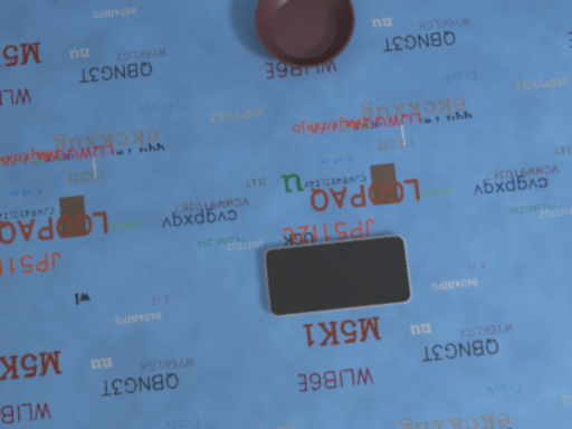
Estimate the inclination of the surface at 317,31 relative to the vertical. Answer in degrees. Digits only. 90
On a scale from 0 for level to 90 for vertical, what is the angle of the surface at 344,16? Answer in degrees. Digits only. 51
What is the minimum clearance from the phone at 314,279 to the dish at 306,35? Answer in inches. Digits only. 7.8
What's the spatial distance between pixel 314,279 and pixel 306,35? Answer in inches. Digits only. 11.3
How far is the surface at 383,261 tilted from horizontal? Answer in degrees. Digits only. 0
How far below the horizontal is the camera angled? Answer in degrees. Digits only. 85
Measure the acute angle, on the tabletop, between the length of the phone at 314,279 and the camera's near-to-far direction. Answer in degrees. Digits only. 85
